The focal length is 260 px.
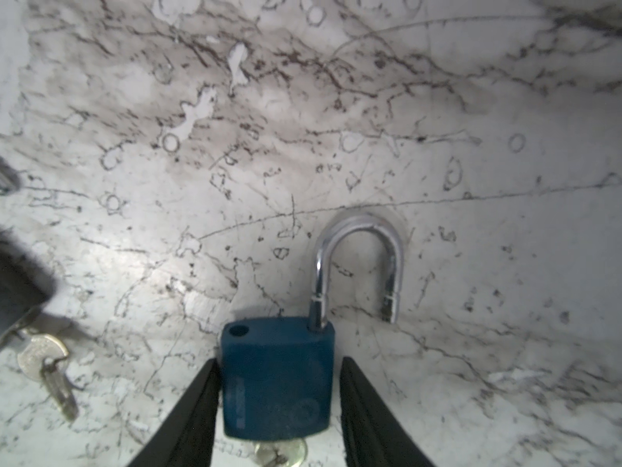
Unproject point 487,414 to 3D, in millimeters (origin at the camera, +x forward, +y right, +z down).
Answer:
(115, 70, 68)

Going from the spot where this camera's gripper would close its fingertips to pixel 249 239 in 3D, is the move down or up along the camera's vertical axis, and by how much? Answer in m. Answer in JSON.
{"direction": "up", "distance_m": 0.045}

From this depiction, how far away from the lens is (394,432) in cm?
6.6

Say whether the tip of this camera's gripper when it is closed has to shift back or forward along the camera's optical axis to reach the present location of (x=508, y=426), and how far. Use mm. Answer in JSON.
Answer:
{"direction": "forward", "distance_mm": 23}

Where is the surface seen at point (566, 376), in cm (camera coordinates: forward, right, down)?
(11.6, 9.9, 5.2)

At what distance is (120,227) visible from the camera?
0.260 feet

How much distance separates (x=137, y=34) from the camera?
0.069m

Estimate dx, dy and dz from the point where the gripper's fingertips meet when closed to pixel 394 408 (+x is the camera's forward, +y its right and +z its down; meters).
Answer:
(0.014, 0.044, 0.017)

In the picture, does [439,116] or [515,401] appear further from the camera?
[515,401]

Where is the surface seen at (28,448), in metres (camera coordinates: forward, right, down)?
(0.092, -0.109, 0.078)

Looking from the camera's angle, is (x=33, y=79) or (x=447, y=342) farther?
(x=447, y=342)

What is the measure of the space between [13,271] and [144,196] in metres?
0.047

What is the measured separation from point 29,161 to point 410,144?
121mm

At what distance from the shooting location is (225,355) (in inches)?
3.19

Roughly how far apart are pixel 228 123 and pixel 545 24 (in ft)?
0.329

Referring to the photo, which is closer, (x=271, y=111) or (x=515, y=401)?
(x=271, y=111)

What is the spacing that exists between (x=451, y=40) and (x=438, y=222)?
52 mm

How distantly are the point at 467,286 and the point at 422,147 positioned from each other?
0.050 metres

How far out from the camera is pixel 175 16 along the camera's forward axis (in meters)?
0.069

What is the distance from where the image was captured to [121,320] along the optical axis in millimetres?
86

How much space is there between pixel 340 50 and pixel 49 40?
0.085m

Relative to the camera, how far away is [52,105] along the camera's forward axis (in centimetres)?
6.9

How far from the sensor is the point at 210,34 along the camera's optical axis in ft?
0.235

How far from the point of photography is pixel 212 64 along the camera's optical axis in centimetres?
7.3

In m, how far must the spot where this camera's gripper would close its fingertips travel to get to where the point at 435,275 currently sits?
0.065
